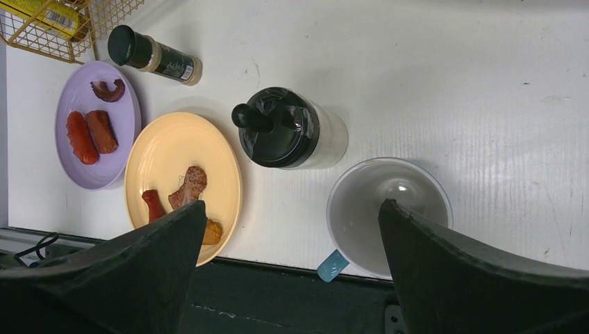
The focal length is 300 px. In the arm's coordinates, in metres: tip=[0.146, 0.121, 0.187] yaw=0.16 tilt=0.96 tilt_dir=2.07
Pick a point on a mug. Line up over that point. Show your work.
Mug: at (356, 229)
Spot straight below the gripper: (337, 195)
Offset right in the image ~ 0.011 m
Offset up in the image ~ -0.027 m
Image right, in the arm's axes = (cos(yaw), sin(yaw)) = (cos(0.16), sin(0.16)) = (0.987, 0.159)
Image up, in the arm's axes = (-sin(yaw), cos(yaw)) = (-0.159, 0.987)
Move = offset right * image right + offset up * image up = 0.011 * (0.987, 0.159) + (-0.027) * (-0.159, 0.987) = (0.015, -0.025) m
Goal = tip + move = (0.146, 0.121) + (0.015, -0.025) = (0.161, 0.096) m
Distance to move = sqrt(0.015**2 + (-0.025)**2) = 0.029 m
Lined up before the move (within 0.02 m)? 0.029 >= 0.02, so no
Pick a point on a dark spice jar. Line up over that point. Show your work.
Dark spice jar: at (135, 51)
Spot straight below the gripper: (337, 195)
Offset right in the image ~ -0.217 m
Offset up in the image ~ 0.141 m
Image right, in the arm's axes = (cos(yaw), sin(yaw)) = (cos(0.16), sin(0.16)) = (0.987, 0.159)
Image up, in the arm's axes = (-sin(yaw), cos(yaw)) = (-0.159, 0.987)
Move = offset right * image right + offset up * image up = -0.217 * (0.987, 0.159) + 0.141 * (-0.159, 0.987) = (-0.237, 0.105) m
Goal = tip + move = (0.146, 0.121) + (-0.237, 0.105) = (-0.091, 0.226) m
Distance to move = sqrt((-0.237)**2 + 0.105**2) = 0.259 m
Lined up before the move (within 0.02 m)? 0.259 >= 0.02, so no
